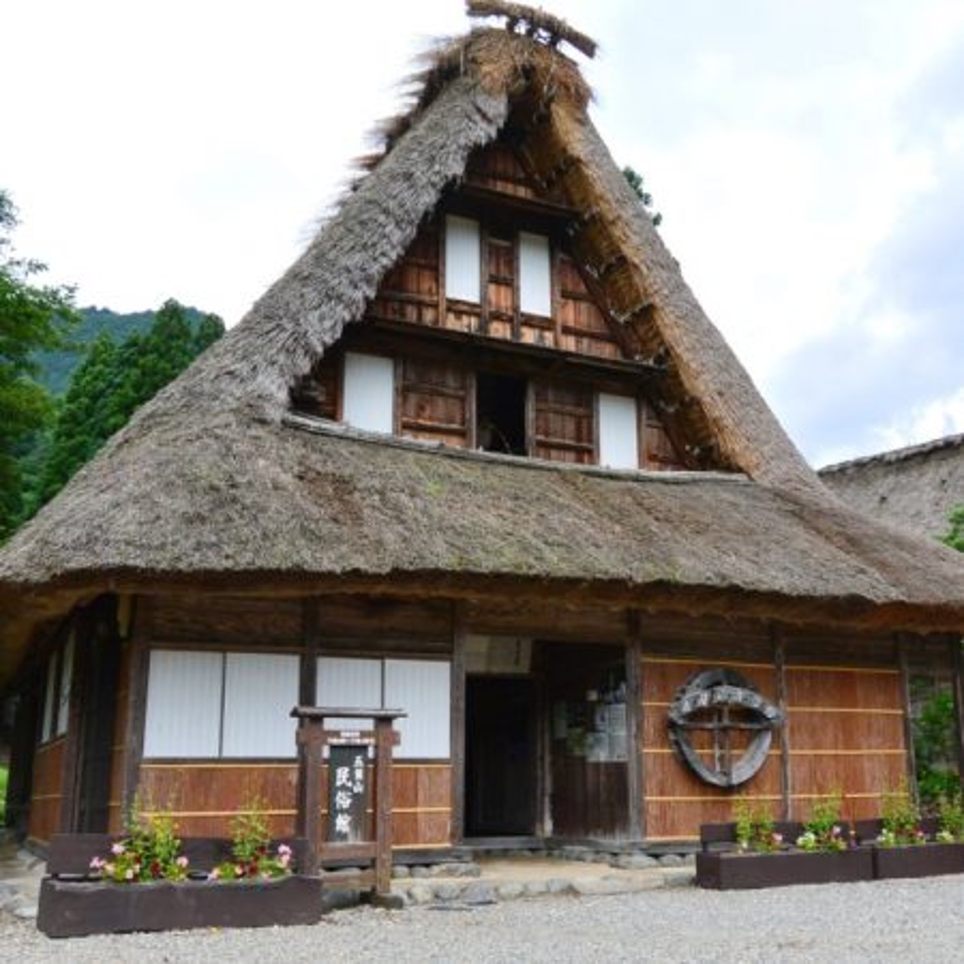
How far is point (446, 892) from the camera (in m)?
9.008
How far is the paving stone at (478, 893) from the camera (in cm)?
899.2
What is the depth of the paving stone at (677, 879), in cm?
998.4
